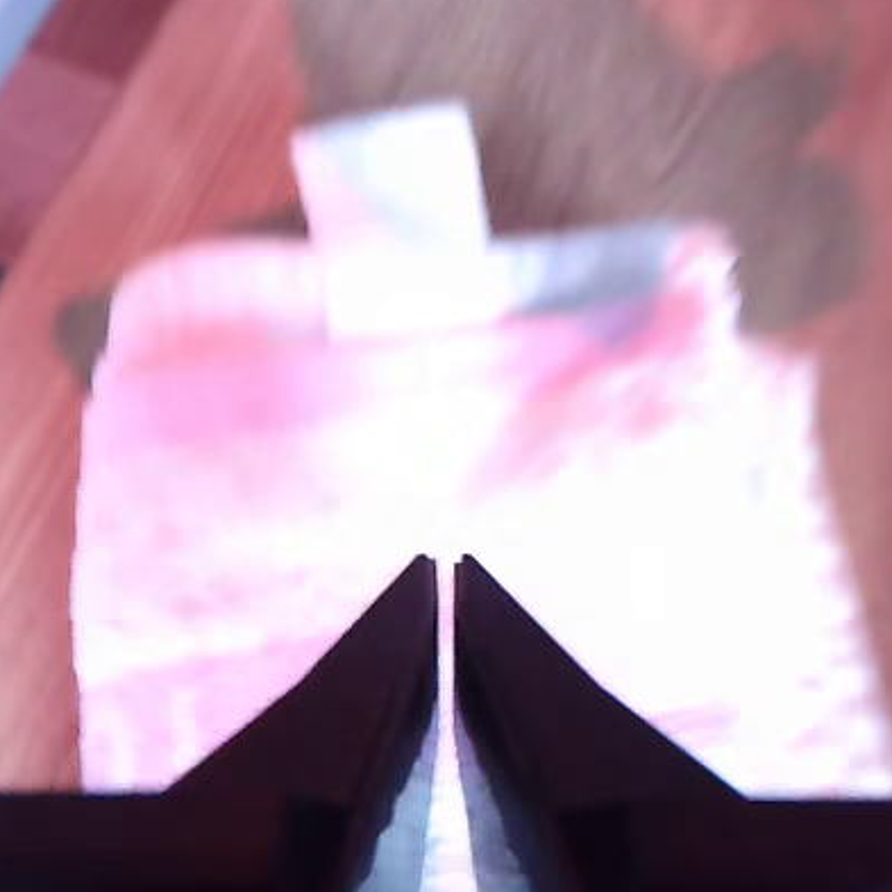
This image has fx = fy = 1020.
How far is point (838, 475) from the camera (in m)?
0.209
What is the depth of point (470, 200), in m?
0.226
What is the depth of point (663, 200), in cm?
23.3
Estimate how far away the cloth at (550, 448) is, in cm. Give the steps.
True size ≈ 14.4 cm
Edge pixels: (86, 445), (817, 450)
Size in the image = √((817 − 86)² + (450 − 445)²) = 731 px
Distance = focal length × true size / size in the image = 1020 × 14.4 / 731 = 20.1 cm
